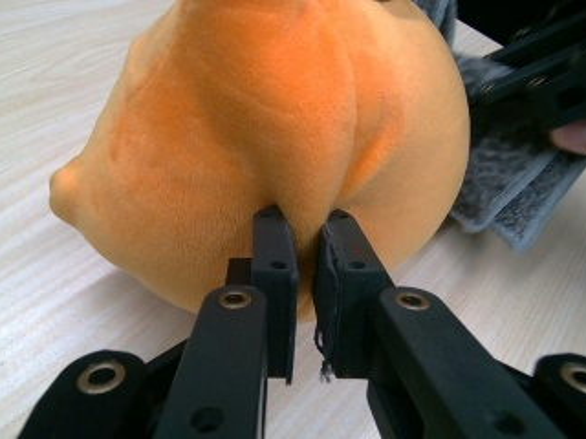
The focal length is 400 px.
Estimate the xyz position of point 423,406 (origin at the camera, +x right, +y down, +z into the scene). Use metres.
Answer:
(0.017, 0.025, 0.054)

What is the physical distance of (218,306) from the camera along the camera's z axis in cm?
6.9

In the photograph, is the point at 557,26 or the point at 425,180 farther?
the point at 557,26

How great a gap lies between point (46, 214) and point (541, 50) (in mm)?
238

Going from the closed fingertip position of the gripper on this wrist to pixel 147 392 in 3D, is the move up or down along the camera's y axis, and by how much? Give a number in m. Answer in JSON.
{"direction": "down", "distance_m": 0.020}

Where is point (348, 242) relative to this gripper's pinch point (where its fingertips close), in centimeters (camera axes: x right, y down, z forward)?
(0.9, -0.1, -2.5)

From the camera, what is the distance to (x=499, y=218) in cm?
18.8

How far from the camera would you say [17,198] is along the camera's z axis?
0.176m

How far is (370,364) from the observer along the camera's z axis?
7.9 cm

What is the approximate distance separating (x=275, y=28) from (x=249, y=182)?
0.035 m

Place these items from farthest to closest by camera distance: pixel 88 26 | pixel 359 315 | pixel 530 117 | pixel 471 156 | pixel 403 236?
pixel 88 26 > pixel 471 156 > pixel 530 117 > pixel 403 236 > pixel 359 315

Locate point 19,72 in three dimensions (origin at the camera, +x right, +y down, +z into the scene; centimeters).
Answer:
(-16.2, -8.8, 22.2)

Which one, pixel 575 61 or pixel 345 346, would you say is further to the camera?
pixel 575 61

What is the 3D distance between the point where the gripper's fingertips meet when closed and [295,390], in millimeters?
77

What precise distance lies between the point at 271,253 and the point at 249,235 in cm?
1.9

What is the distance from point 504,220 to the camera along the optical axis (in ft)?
0.616

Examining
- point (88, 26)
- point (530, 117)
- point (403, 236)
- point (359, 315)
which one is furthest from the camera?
point (88, 26)

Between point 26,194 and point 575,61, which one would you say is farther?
point 26,194

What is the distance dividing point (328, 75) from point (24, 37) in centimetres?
25.1

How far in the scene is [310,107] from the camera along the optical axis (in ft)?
0.285

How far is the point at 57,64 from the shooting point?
0.233 m

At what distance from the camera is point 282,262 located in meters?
0.079

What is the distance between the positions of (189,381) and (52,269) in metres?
0.140

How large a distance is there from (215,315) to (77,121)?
0.634ft

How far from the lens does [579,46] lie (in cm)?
14.8

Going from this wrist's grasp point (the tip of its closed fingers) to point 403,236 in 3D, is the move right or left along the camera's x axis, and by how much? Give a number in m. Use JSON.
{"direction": "right", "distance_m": 0.033}

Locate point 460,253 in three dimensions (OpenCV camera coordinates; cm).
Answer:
(9.0, 1.8, 22.1)
